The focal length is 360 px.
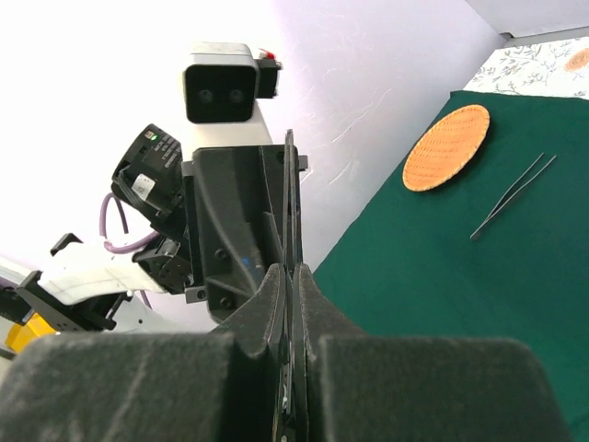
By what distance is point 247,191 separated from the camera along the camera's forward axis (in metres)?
0.20

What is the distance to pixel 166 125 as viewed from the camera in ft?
2.34

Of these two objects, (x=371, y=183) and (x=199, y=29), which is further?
(x=371, y=183)

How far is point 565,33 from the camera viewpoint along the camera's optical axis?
558mm

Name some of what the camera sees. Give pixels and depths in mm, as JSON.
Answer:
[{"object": "thin steel instrument", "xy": [290, 184], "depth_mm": 206}]

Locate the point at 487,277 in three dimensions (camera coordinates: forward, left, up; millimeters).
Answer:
(425, -228, -62)

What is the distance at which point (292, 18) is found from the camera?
695mm

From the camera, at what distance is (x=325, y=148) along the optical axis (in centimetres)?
79.4

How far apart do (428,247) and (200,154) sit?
1.431 ft

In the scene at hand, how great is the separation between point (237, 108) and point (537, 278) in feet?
1.14

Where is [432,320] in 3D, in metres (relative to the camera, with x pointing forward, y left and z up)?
(0.460, -0.175, -0.122)

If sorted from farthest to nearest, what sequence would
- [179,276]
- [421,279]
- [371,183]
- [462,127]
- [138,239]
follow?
[371,183], [462,127], [421,279], [138,239], [179,276]

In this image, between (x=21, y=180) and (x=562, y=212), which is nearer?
(x=562, y=212)

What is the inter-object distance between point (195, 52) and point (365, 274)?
525 mm

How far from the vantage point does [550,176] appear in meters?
0.43

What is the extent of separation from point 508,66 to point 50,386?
78.3 centimetres

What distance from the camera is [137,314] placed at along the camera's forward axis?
0.52m

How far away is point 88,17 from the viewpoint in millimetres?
642
